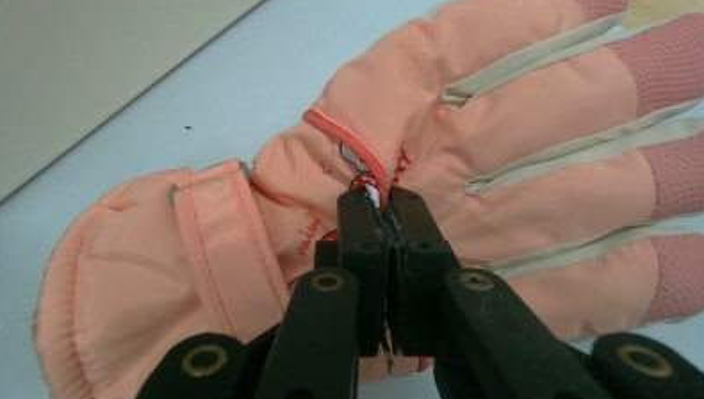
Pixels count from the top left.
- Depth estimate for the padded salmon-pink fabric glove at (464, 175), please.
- 11.2 cm
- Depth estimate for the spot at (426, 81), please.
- 12.9 cm
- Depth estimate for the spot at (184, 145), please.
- 18.1 cm
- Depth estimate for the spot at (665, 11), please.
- 20.8 cm
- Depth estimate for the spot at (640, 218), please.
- 10.3 cm
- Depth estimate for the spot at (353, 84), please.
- 12.5 cm
